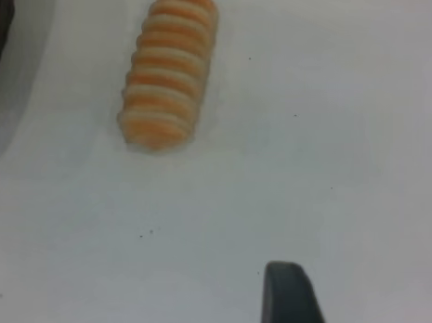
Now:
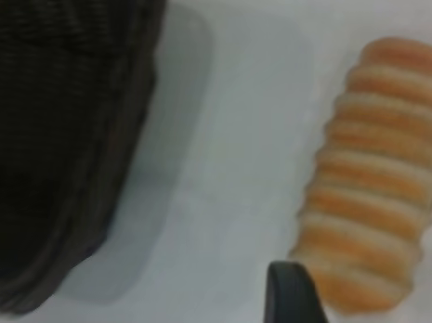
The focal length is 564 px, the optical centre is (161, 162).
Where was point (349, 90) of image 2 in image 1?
[151, 15]
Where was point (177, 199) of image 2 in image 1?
[34, 97]
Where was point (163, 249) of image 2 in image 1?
[24, 131]
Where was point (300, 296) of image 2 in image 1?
on the gripper
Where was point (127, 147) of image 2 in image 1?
out of view
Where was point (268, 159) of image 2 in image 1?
[99, 69]
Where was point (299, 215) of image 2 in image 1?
[123, 92]
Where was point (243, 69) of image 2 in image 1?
[79, 12]
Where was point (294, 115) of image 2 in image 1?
[116, 42]
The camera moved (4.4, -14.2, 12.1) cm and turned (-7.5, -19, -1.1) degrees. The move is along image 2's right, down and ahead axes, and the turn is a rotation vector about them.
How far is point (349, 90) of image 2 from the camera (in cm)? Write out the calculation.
Match in image 1: (151, 15)
Lens distortion: small
With the camera's turn undone = (151, 15) rotated by (7.5, 19, 1.1) degrees = (352, -76)
Disparity in y = -76 - 90 = -166 px
Pixels from centre = -76 - 162 = -238 px
Depth = (focal length · move down - pixels from centre · move ahead) / disparity = (564 · (-14.2) - (-238) · 12.1) / (-166) = (-8008.8 - (-2879.8)) / (-166) = -5129 / (-166) = 30.9 cm
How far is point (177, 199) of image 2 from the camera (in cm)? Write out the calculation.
Match in image 1: (34, 97)
Lens distortion: small
With the camera's turn undone = (34, 97) rotated by (7.5, 19, 1.1) degrees = (225, 21)
Disparity in y = 21 - 199 = -178 px
Pixels from centre = 21 - 162 = -141 px
Depth = (focal length · move down - pixels from centre · move ahead) / disparity = (564 · (-14.2) - (-141) · 12.1) / (-178) = (-8008.8 - (-1706.1)) / (-178) = -6302.7 / (-178) = 35.4 cm
